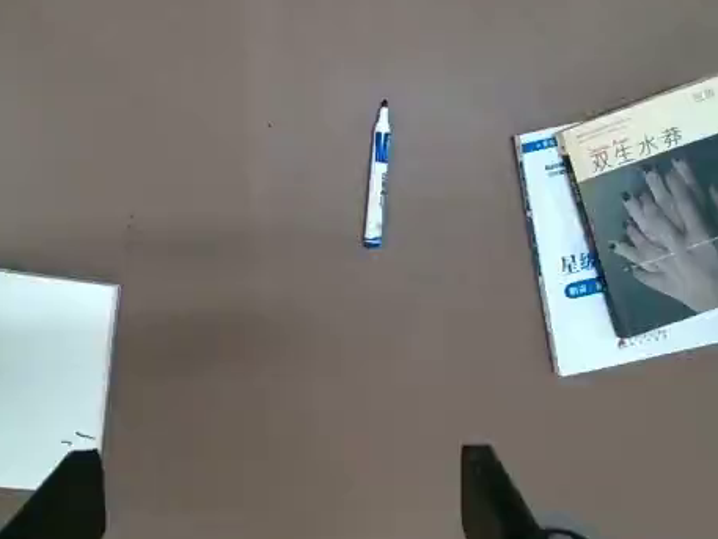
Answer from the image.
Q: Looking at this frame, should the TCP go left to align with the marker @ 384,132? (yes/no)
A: No
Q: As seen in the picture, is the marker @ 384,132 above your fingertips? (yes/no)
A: Yes
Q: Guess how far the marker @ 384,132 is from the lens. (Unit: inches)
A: 22.2
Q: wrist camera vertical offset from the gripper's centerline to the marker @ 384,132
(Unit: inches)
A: up by 4.1
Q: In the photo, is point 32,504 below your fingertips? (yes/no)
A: Yes
